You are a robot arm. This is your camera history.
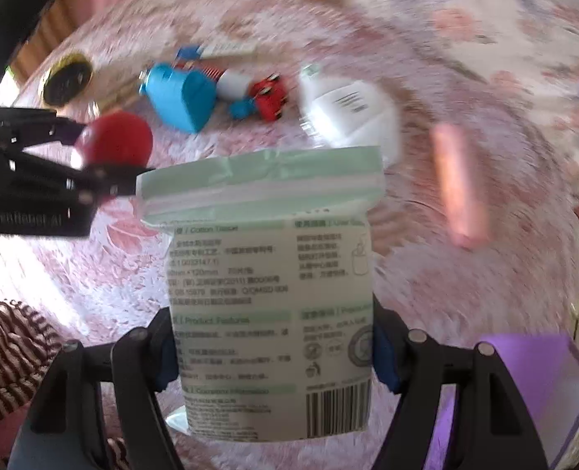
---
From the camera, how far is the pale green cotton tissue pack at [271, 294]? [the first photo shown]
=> 7.8 cm.
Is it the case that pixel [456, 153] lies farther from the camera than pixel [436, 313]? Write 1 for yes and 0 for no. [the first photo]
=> 1
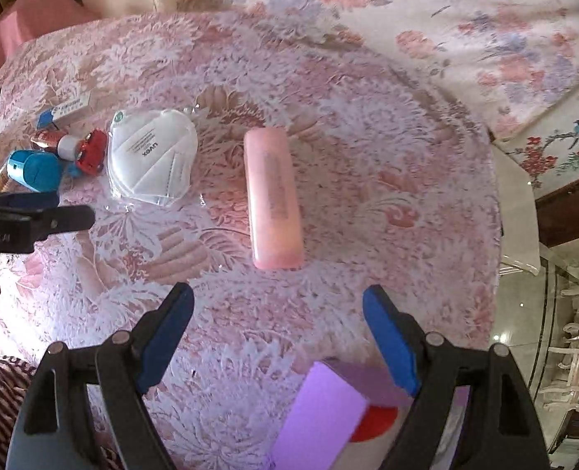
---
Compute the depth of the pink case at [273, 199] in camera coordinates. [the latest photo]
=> 22.0 cm.
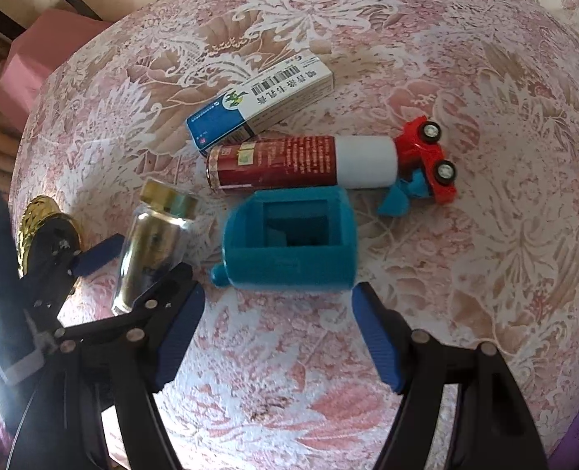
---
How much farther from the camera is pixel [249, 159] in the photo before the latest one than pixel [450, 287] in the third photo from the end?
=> 7.6 cm.
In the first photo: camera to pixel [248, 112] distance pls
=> 17.9 cm.
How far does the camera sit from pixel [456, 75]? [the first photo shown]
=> 23.0 cm.
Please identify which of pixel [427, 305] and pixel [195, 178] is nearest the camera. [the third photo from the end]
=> Pixel [195, 178].
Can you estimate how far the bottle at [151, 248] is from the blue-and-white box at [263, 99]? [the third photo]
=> 12.4 cm.
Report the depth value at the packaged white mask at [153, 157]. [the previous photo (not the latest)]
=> 21.1 cm.
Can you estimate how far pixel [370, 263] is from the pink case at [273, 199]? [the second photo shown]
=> 12.1 cm.
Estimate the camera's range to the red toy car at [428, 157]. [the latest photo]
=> 12.6 cm.
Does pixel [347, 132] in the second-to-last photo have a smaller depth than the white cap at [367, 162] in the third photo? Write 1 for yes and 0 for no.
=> 0
